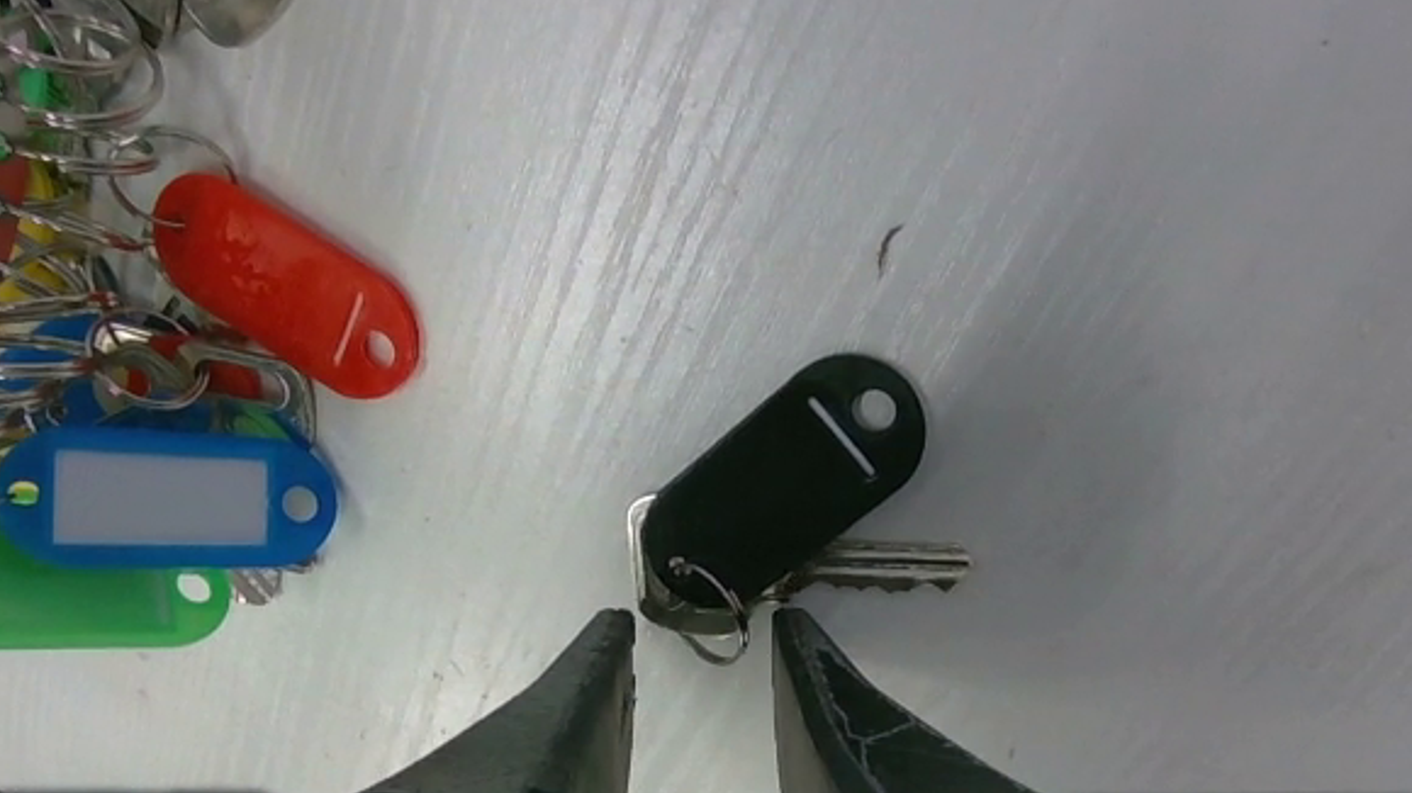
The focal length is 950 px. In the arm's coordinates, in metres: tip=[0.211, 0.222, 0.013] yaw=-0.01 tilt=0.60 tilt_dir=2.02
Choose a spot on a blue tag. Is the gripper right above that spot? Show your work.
Blue tag: at (96, 497)
Where the gripper would land: (705, 623)
Offset right in the picture ≈ -0.087 m
Offset up in the picture ≈ 0.022 m
Picture right, in the arm's axes = (cos(yaw), sin(yaw)) = (cos(-0.01), sin(-0.01)) = (1.000, -0.010)
Picture up, in the arm's axes = (-sin(yaw), cos(yaw)) = (0.010, 1.000)
Move = offset right · picture right + offset up · picture up = -0.087 · (1.000, -0.010) + 0.022 · (0.010, 1.000) = (-0.087, 0.023) m
New position = tip + move = (0.211, 0.222) + (-0.087, 0.023) = (0.124, 0.245) m
Length of the move = √((-0.087)² + 0.023²) = 0.090 m
Lined up (within 0.02 m)? 0.090 ≥ 0.02, so no
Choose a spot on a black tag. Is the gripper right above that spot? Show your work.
Black tag: at (831, 443)
Where the gripper would land: (705, 623)
Offset right in the picture ≈ 0.019 m
Offset up in the picture ≈ 0.031 m
Picture right, in the arm's axes = (cos(yaw), sin(yaw)) = (cos(-0.01), sin(-0.01)) = (1.000, -0.010)
Picture up, in the arm's axes = (-sin(yaw), cos(yaw)) = (0.010, 1.000)
Move = offset right · picture right + offset up · picture up = 0.019 · (1.000, -0.010) + 0.031 · (0.010, 1.000) = (0.019, 0.031) m
New position = tip + move = (0.211, 0.222) + (0.019, 0.031) = (0.230, 0.253) m
Length of the move = √(0.019² + 0.031²) = 0.036 m
Lined up (within 0.02 m)? 0.036 ≥ 0.02, so no
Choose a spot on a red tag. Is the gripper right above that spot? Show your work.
Red tag: at (281, 283)
Where the gripper would land: (705, 623)
Offset right in the picture ≈ -0.071 m
Offset up in the picture ≈ 0.051 m
Picture right, in the arm's axes = (cos(yaw), sin(yaw)) = (cos(-0.01), sin(-0.01)) = (1.000, -0.010)
Picture up, in the arm's axes = (-sin(yaw), cos(yaw)) = (0.010, 1.000)
Move = offset right · picture right + offset up · picture up = -0.071 · (1.000, -0.010) + 0.051 · (0.010, 1.000) = (-0.070, 0.052) m
New position = tip + move = (0.211, 0.222) + (-0.070, 0.052) = (0.141, 0.274) m
Length of the move = √((-0.070)² + 0.052²) = 0.087 m
Lined up (within 0.02 m)? 0.087 ≥ 0.02, so no
